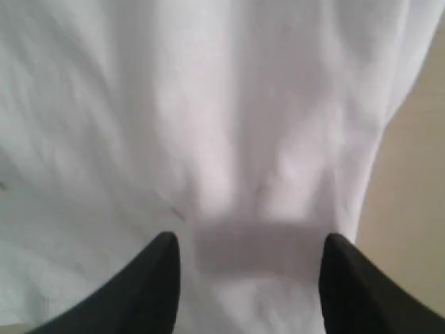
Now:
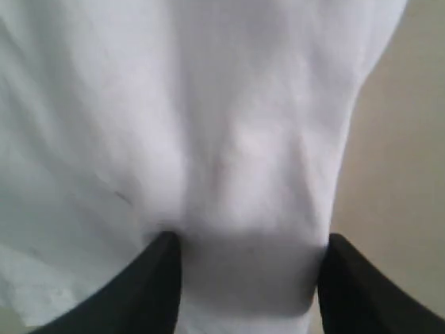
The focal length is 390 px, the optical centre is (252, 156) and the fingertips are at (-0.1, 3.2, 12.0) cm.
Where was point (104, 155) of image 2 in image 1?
[167, 176]
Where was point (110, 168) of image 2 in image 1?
[170, 187]
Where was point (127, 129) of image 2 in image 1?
[189, 157]
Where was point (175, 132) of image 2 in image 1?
[228, 160]
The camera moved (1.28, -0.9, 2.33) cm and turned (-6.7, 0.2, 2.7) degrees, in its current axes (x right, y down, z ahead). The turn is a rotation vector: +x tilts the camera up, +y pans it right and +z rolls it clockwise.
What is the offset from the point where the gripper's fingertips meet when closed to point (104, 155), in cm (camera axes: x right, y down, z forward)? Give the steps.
In image 1: (167, 176)
Lens distortion: small
Corrected for the turn = (167, 176) rotated by (6.7, -0.2, -2.7) degrees = (166, 134)
Disparity in x = 166 - 104 = 62 px
Pixels from centre = 166 - 252 = -86 px
Depth = (focal length × move right - pixels from centre × move ahead) / disparity = (390 × 1.28 - (-86) × 2.33) / 62 = (499.2 - (-200.38)) / 62 = 699.58 / 62 = 11.3 cm
Right of the camera = (x - centre x) × depth / focal length = (104 - 252) × 11.3 / 390 = -4.3 cm
Down from the camera = (y - centre y) × depth / focal length = (155 - 156) × 11.3 / 390 = 0.0 cm
Offset = (right, down, depth) - fingertips = (-4.3, 0.0, 11.3) - (-0.1, 3.2, 12.0) = (-4.2, -3.2, -0.7) cm
Between the fingers? no
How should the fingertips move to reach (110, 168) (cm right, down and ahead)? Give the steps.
In image 1: (170, 187)
Lens distortion: small
Corrected for the turn = (170, 187) rotated by (6.7, -0.2, -2.7) degrees = (169, 145)
Disparity in x = 169 - 110 = 59 px
Pixels from centre = 169 - 252 = -83 px
Depth = (focal length × move right - pixels from centre × move ahead) / disparity = (390 × 1.28 - (-83) × 2.33) / 59 = (499.2 - (-193.39)) / 59 = 692.59 / 59 = 11.7 cm
Right of the camera = (x - centre x) × depth / focal length = (110 - 252) × 11.7 / 390 = -4.3 cm
Down from the camera = (y - centre y) × depth / focal length = (168 - 156) × 11.7 / 390 = 0.4 cm
Offset = (right, down, depth) - fingertips = (-4.3, 0.4, 11.7) - (-0.1, 3.2, 12.0) = (-4.2, -2.8, -0.3) cm
Between the fingers? no
